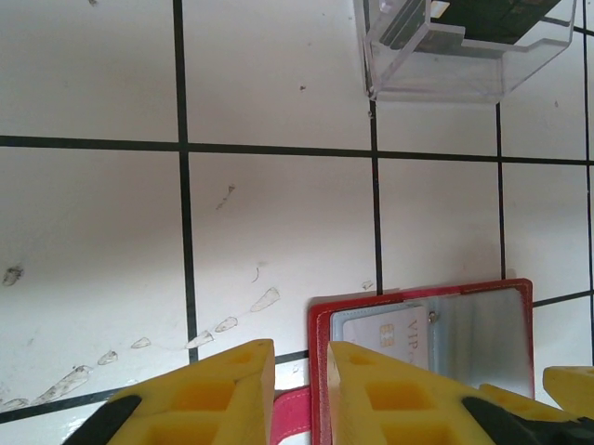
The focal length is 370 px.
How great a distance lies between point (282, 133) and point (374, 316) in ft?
0.340

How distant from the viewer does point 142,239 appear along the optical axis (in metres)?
0.151

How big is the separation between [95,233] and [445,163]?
0.189 metres

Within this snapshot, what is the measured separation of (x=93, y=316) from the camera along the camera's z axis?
143mm

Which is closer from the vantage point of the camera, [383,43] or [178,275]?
[178,275]

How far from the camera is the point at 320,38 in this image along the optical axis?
7.31 inches

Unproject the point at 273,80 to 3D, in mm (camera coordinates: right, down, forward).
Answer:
(-11, -68, 175)

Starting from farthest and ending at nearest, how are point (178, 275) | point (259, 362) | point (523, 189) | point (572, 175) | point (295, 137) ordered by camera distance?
point (572, 175)
point (523, 189)
point (295, 137)
point (178, 275)
point (259, 362)

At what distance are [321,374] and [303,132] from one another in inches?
4.69

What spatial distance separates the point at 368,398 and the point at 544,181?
0.854 ft

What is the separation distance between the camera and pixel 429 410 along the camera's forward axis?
6.1 cm

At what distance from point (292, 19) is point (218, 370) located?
16.8 cm

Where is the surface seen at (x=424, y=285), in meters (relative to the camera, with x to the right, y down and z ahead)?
(0.074, 0.037, 0.213)

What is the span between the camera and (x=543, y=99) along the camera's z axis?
0.850 feet

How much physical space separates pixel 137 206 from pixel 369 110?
127 mm

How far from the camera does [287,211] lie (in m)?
0.178

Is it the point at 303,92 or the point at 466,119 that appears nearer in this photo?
the point at 303,92

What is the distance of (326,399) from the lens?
179mm

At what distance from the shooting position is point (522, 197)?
0.817ft

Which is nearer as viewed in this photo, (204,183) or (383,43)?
(204,183)

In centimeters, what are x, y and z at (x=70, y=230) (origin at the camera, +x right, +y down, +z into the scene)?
(-8.7, 0.3, 14.0)

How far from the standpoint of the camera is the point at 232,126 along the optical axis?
0.167 m

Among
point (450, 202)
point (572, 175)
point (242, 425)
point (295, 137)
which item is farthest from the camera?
point (572, 175)
